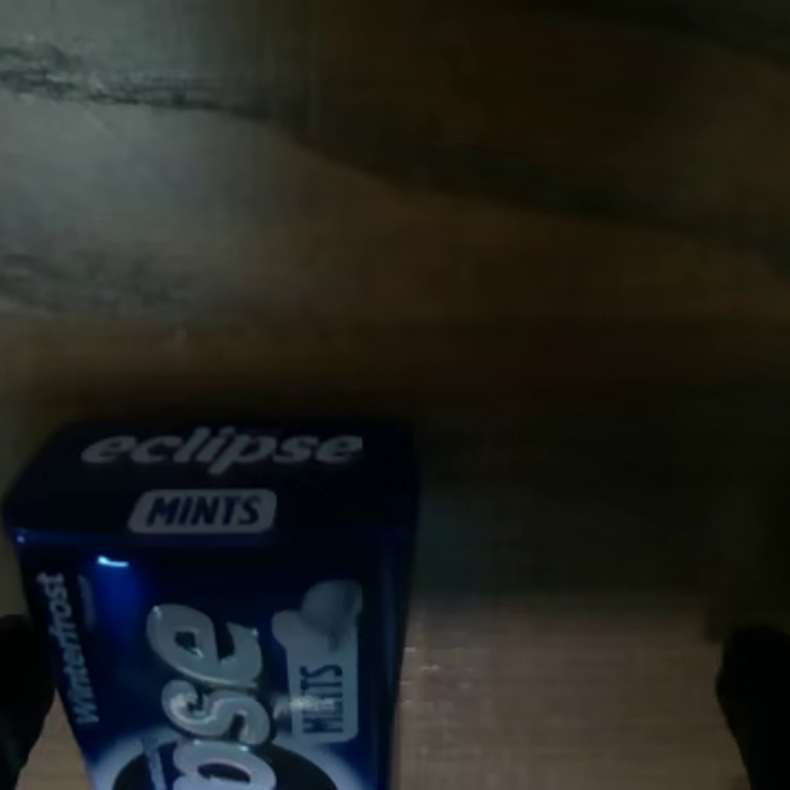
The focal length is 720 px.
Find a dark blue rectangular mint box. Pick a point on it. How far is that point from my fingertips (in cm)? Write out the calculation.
Where the fingertips would meet: at (395, 622), depth ≈ 9.9 cm
Dark blue rectangular mint box: at (222, 593), depth ≈ 6.8 cm
Forward = object depth - fingertip depth = 6.8 - 9.9 = -3.1 cm
Right of the fingertips ≈ -1.6 cm
Down from the fingertips ≈ -1.2 cm
Straight-line distance = √(forward² + right² + down²) = √((-3.1)² + (-1.6)² + (-1.2)²) = 3.7 cm
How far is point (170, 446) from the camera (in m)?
0.079
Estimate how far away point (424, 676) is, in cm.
10.5
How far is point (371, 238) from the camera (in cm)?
7.5
